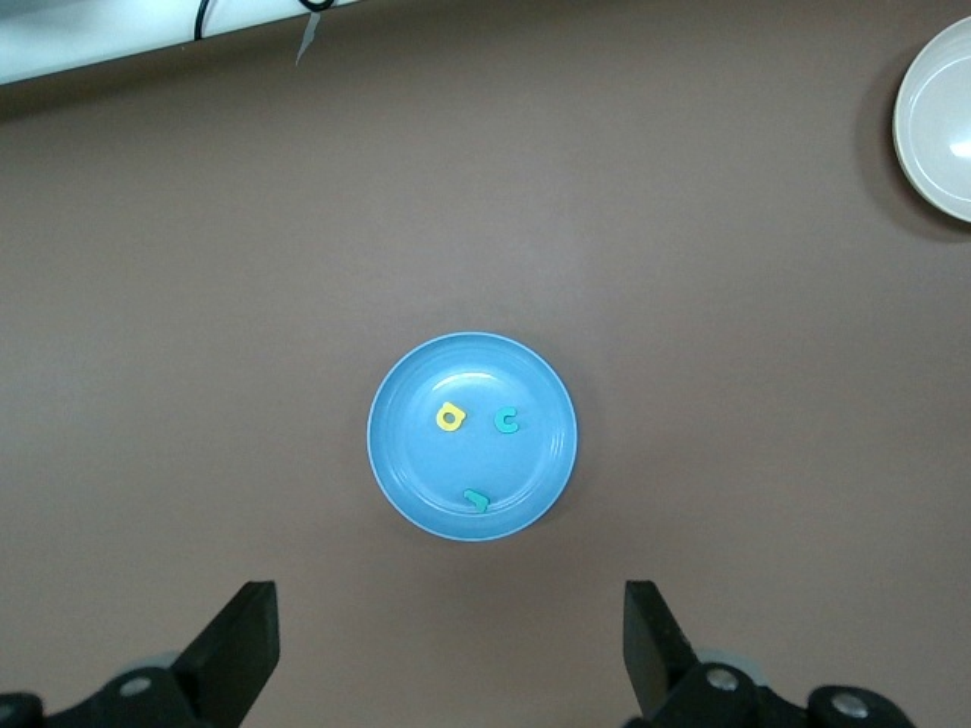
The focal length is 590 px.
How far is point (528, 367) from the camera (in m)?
0.562
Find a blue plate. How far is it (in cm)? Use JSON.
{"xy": [474, 420], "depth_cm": 57.0}
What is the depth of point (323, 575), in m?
0.583
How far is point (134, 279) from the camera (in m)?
0.583
